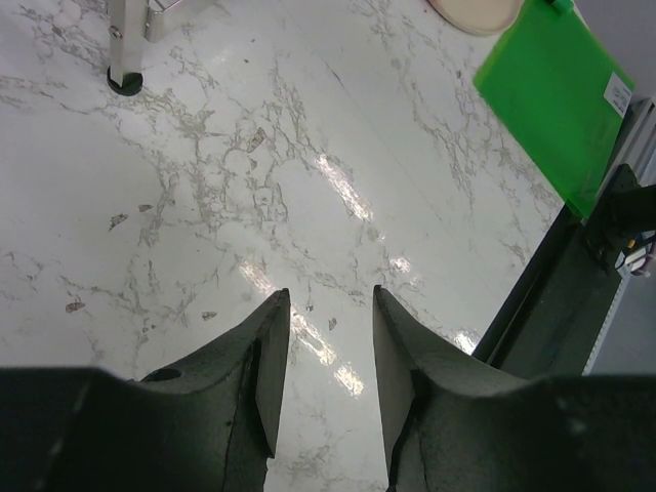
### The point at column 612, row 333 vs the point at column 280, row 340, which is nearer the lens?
the point at column 280, row 340

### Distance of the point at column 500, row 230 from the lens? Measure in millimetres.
470 millimetres

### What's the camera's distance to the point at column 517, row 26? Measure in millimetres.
554 millimetres

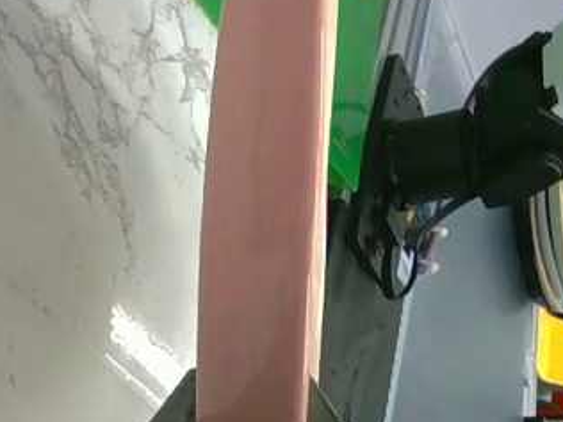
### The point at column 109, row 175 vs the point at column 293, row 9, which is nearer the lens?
the point at column 293, row 9

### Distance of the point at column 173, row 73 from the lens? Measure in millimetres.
324 millimetres

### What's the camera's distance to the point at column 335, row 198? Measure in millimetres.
466 millimetres

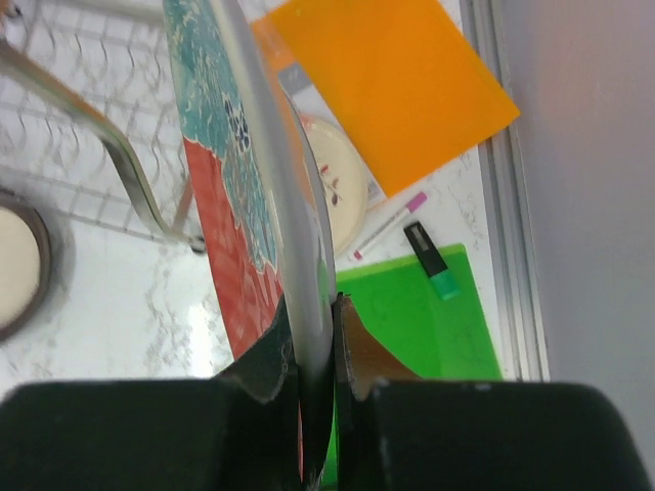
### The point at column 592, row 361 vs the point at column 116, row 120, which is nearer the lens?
the point at column 592, row 361

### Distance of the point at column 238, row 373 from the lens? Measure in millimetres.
77 millimetres

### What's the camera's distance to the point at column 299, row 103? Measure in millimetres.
542 millimetres

